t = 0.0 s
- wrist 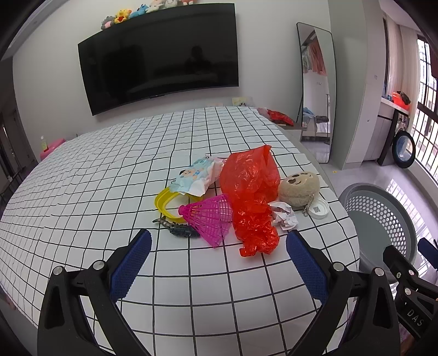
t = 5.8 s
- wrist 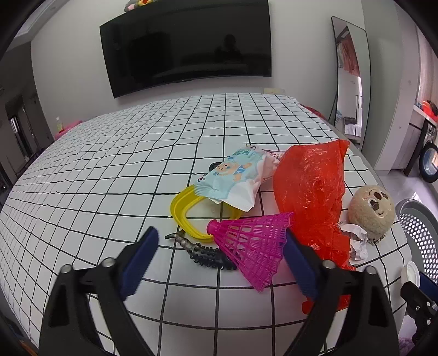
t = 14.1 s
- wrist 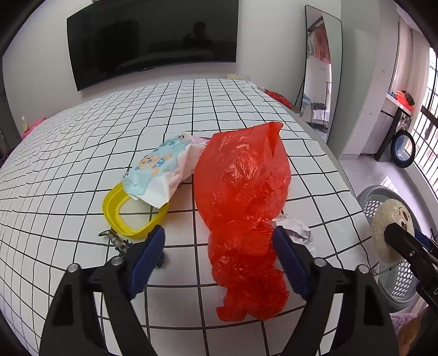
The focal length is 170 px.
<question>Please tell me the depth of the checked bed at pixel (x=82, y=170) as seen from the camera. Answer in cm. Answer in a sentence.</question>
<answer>The camera sees the checked bed at pixel (x=82, y=170) at a depth of 21.3 centimetres.</answer>
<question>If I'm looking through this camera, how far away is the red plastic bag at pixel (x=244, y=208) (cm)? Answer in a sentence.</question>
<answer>The distance between the lens and the red plastic bag at pixel (x=244, y=208) is 11.0 centimetres.</answer>
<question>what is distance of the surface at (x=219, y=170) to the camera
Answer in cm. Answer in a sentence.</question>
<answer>The camera's distance to the surface at (x=219, y=170) comes out to 11.6 centimetres.</answer>
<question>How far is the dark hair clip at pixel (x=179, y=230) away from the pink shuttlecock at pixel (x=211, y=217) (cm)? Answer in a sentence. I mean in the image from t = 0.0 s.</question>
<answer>Measured point to point, the dark hair clip at pixel (x=179, y=230) and the pink shuttlecock at pixel (x=211, y=217) are 5.0 centimetres apart.</answer>
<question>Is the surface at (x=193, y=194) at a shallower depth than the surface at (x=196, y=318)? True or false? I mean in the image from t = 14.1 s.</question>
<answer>false</answer>
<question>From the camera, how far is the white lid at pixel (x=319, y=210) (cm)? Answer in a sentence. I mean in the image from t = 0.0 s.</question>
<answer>The camera is separated from the white lid at pixel (x=319, y=210) by 24.1 centimetres.</answer>
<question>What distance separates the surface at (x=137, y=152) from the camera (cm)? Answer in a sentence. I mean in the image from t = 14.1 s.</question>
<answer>The z-distance from the camera to the surface at (x=137, y=152) is 24.0 centimetres.</answer>
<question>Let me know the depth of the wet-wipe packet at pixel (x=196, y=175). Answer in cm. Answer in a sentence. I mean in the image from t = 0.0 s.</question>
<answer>From where the picture was taken, the wet-wipe packet at pixel (x=196, y=175) is about 24.5 centimetres away.</answer>
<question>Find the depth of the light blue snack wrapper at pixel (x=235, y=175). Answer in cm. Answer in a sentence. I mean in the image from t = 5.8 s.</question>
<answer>The depth of the light blue snack wrapper at pixel (x=235, y=175) is 15.4 centimetres.</answer>
